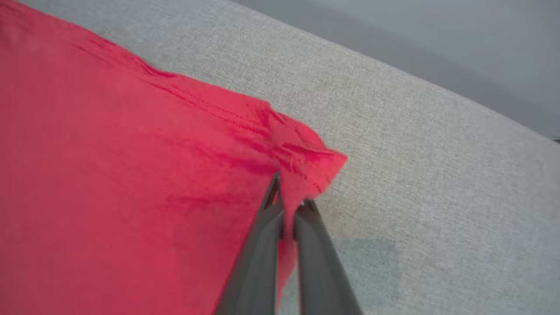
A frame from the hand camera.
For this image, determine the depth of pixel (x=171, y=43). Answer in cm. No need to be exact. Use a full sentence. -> Looking through the camera, pixel (x=171, y=43) is about 18 centimeters away.
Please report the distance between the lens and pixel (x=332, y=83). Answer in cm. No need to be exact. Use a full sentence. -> Looking through the camera, pixel (x=332, y=83) is about 18 centimeters away.
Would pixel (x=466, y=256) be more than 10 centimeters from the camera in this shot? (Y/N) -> Y.
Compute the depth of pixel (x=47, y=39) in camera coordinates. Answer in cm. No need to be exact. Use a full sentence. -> Pixel (x=47, y=39) lies at roughly 17 centimeters from the camera.
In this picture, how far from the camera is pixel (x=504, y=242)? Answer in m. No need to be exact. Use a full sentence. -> Pixel (x=504, y=242) sits 0.17 meters from the camera.
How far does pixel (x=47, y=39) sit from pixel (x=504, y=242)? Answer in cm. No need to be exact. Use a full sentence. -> Pixel (x=504, y=242) and pixel (x=47, y=39) are 42 centimeters apart.
